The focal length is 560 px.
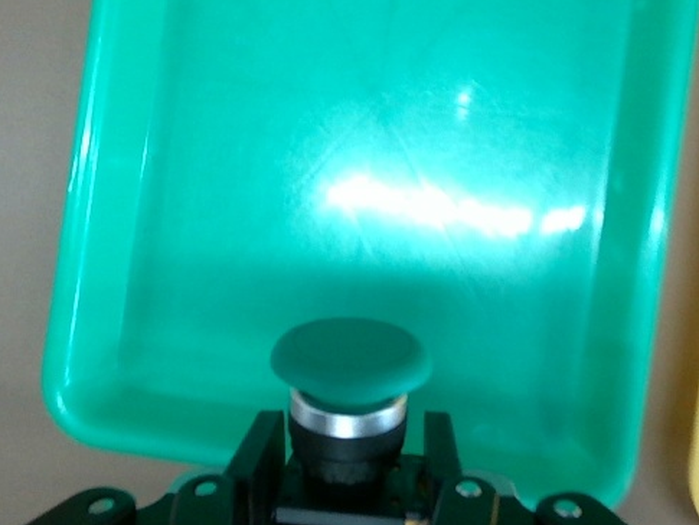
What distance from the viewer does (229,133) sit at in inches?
10.31

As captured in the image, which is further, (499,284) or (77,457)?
(77,457)

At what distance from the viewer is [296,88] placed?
0.842 ft

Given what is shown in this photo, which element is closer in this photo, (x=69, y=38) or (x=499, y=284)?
(x=499, y=284)

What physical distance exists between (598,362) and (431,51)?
156 millimetres

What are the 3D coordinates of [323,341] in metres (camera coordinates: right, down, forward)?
(-0.007, 0.021, 0.154)

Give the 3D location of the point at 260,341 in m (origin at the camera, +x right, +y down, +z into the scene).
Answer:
(-0.041, 0.036, 0.263)

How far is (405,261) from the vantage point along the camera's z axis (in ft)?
0.827

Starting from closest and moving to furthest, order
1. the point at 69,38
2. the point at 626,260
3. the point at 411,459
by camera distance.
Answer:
1. the point at 411,459
2. the point at 626,260
3. the point at 69,38

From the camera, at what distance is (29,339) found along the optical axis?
11.03 inches

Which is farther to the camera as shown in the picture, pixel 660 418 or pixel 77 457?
pixel 77 457

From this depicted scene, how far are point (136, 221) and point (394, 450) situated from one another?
7.17 inches

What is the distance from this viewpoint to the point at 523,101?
0.242m

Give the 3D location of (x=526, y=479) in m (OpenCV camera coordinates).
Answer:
(0.075, 0.092, 0.233)

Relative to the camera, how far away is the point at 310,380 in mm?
136

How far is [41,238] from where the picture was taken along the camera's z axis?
277 millimetres

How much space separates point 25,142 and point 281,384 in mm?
170

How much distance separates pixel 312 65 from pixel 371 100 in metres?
0.032

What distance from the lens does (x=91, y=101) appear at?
0.246m

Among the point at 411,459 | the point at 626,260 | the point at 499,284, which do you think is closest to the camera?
the point at 411,459

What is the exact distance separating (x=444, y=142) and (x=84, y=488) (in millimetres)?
236

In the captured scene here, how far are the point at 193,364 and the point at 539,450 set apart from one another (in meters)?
0.163

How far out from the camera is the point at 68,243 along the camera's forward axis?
0.819 feet
